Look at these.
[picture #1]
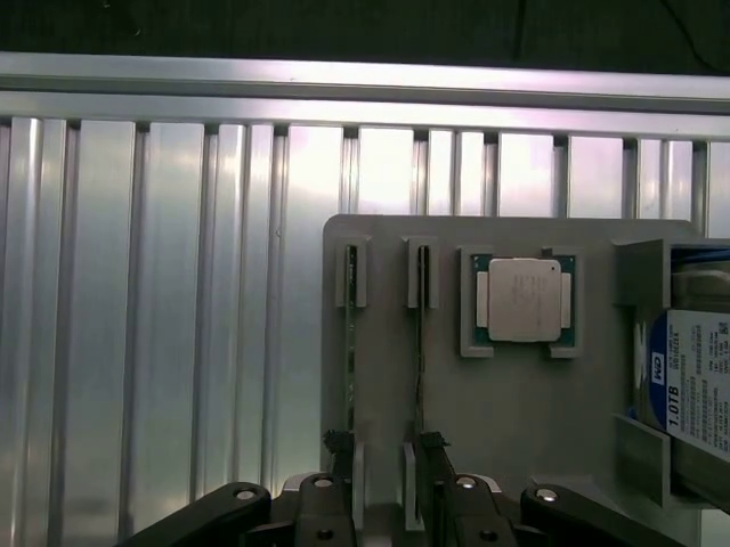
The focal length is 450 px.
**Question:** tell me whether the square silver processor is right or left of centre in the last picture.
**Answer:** Right

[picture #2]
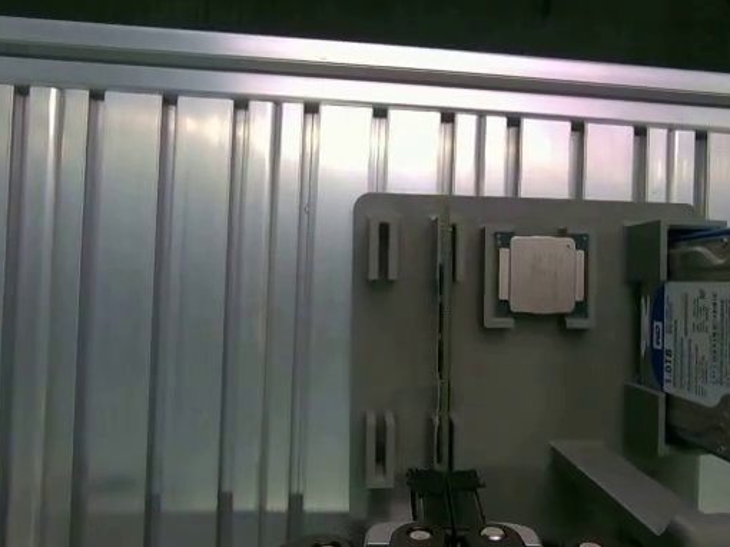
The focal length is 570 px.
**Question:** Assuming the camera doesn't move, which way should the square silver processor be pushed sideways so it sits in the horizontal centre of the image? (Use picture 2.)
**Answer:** Left

